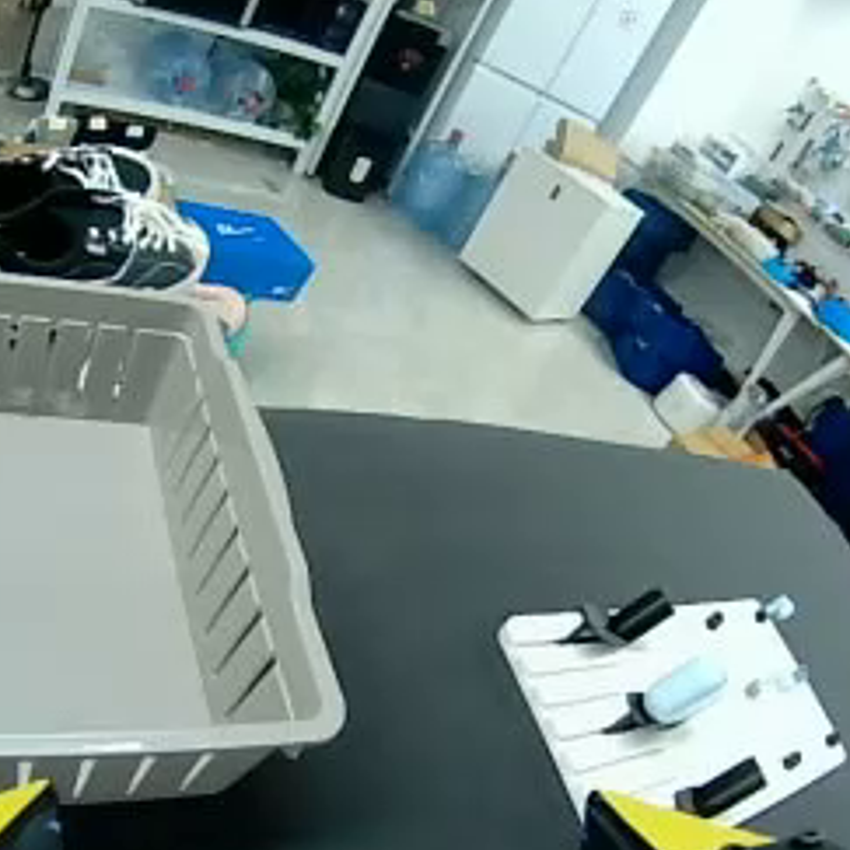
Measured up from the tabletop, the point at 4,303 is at 3 inches.
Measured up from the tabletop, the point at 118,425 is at 0 inches.
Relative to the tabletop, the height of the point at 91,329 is 2 inches.
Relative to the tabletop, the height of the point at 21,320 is 2 inches.
